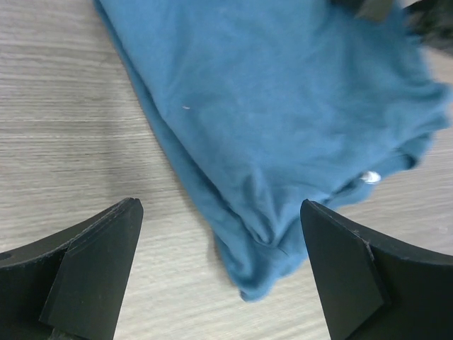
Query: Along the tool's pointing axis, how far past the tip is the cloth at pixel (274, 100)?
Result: 93mm.
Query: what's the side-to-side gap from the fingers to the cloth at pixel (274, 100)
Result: 40mm right.
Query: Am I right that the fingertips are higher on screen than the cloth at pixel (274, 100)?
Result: No.
